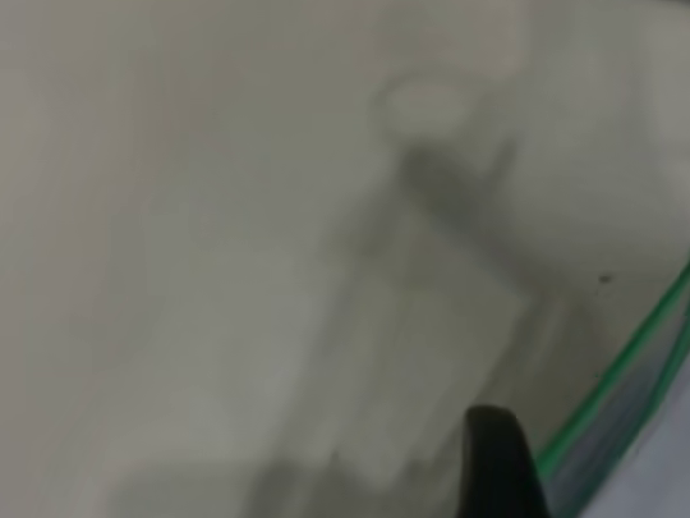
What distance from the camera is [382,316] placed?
335 millimetres

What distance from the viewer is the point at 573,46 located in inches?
15.11

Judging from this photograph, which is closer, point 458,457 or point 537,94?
point 458,457

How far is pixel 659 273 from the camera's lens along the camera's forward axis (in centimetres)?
35.5

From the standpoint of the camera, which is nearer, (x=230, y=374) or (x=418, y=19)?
(x=230, y=374)

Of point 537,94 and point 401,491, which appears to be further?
point 537,94

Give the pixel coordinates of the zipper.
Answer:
(640, 340)

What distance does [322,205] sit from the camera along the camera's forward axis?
346 millimetres

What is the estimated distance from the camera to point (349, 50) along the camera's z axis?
372 millimetres

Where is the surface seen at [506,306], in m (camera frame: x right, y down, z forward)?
(0.071, 0.021, 0.341)

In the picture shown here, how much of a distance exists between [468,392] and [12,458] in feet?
0.601

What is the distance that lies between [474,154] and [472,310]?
0.074 m

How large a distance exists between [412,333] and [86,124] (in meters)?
0.168

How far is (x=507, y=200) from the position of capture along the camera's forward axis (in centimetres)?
35.6

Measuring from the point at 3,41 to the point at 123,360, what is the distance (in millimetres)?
154

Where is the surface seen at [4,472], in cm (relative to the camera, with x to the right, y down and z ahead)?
(-13.1, 8.2, 30.4)

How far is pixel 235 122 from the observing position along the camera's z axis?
1.167ft

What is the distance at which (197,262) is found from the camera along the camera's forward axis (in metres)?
0.334
